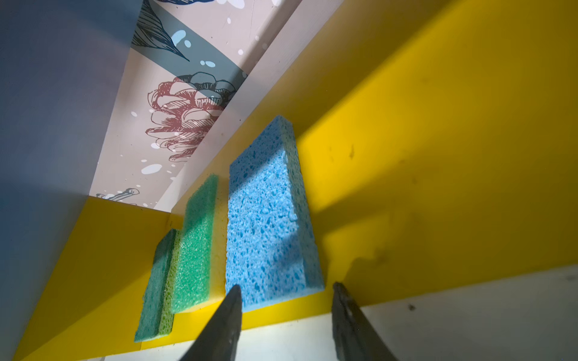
How far ahead of your fingertips is the shelved blue sponge at (274, 267), counting only the way the gripper faces (mm)?
16
How much more must the gripper move forward for its fingers to be level with the green-topped sponge at (155, 325) (mm)?
67
Camera frame question: should the TCP go up or down to point at the green-topped sponge at (155, 325)?
down
The green-topped sponge at (155, 325) left of the gripper?
Yes.
How far to the left or right of where the gripper is pointing is the shelved blue sponge at (274, 267) (mm)?
left: 8
